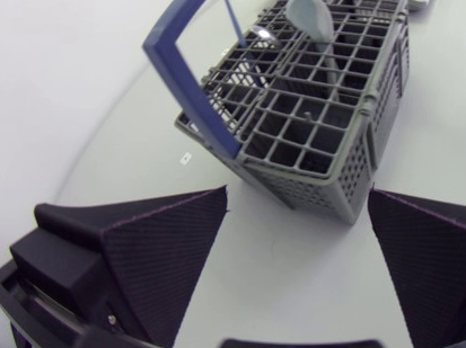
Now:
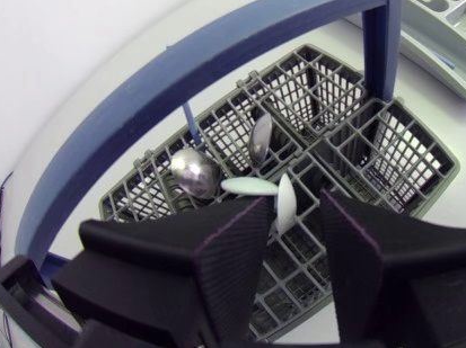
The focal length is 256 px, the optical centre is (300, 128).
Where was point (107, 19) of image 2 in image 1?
[110, 65]
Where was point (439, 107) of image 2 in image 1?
hidden
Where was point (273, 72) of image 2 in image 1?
[277, 4]
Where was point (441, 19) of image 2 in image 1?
out of view
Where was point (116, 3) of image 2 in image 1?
[115, 50]
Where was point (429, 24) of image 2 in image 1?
out of view
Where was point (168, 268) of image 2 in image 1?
on the gripper
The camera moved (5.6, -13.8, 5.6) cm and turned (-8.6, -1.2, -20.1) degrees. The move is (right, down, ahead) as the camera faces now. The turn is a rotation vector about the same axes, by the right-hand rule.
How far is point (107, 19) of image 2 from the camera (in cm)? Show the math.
Match in image 1: (110, 65)
Lens distortion: too large to triangulate
Depth by eye ≈ 40.6 cm
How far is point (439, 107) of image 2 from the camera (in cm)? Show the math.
Match in image 1: hidden, so can't triangulate
Depth by eye ≈ 28.9 cm
